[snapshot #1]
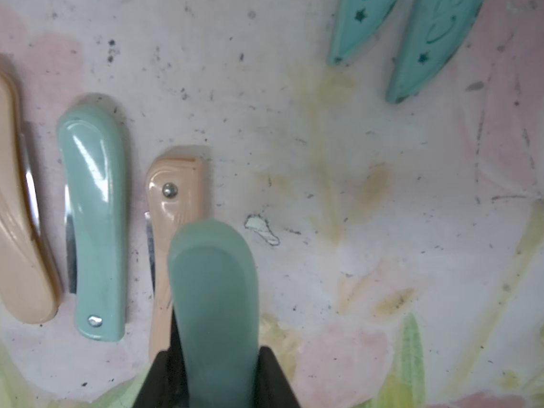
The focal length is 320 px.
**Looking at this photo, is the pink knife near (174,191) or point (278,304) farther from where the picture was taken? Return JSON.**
{"value": "point (278,304)"}

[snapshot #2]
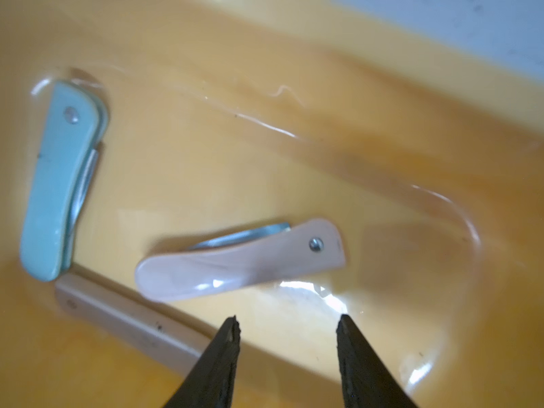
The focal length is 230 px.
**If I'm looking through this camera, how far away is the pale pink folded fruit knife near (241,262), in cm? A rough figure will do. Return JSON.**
{"value_cm": 11}

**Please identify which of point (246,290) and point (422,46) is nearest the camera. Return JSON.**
{"value": "point (422,46)"}

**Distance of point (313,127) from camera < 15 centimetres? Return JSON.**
{"value": true}

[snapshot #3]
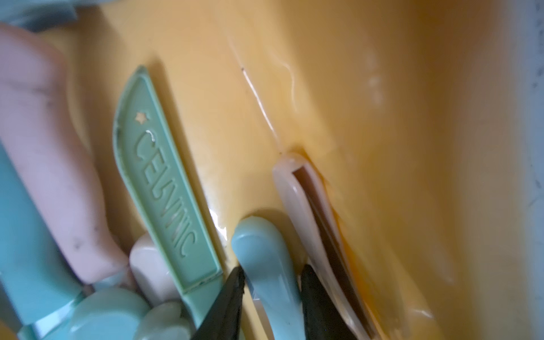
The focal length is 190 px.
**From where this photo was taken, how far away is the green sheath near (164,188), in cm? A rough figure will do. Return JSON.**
{"value_cm": 8}

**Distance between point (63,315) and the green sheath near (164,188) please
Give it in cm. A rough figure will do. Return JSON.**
{"value_cm": 6}

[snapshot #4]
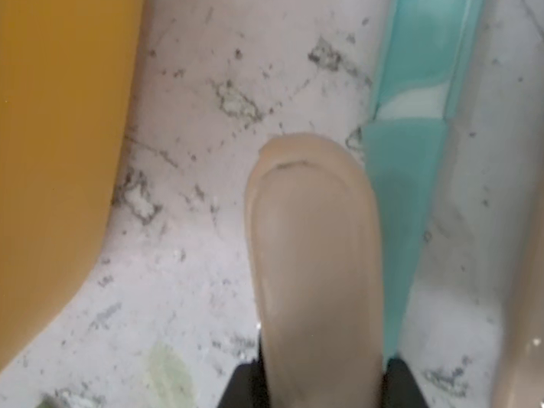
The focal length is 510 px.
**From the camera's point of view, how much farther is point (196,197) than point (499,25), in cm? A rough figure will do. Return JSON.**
{"value_cm": 3}

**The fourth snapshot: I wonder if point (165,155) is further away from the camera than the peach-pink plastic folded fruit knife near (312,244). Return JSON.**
{"value": true}

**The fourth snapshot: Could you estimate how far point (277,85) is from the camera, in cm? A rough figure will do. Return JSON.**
{"value_cm": 12}

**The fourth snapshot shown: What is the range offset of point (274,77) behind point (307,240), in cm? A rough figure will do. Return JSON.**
{"value_cm": 3}

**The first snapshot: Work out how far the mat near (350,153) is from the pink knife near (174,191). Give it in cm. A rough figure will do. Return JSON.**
{"value_cm": 7}

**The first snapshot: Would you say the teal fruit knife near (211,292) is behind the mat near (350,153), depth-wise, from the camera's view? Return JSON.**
{"value": false}

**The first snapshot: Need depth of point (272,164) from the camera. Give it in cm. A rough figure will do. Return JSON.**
{"value_cm": 13}

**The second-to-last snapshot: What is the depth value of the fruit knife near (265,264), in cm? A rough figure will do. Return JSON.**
{"value_cm": 8}

